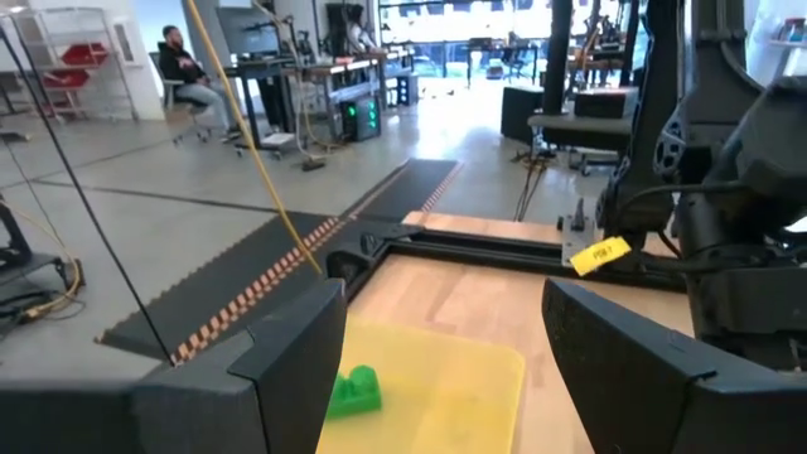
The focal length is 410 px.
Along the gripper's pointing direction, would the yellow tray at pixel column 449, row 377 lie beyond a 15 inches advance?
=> No.
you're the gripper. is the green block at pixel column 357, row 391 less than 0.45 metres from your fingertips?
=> Yes.
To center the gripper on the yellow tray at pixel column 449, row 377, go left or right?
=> Right.
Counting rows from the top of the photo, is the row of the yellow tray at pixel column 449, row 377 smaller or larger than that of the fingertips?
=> Larger.
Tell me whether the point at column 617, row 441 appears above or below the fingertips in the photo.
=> Below.
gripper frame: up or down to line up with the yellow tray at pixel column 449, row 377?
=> Down.
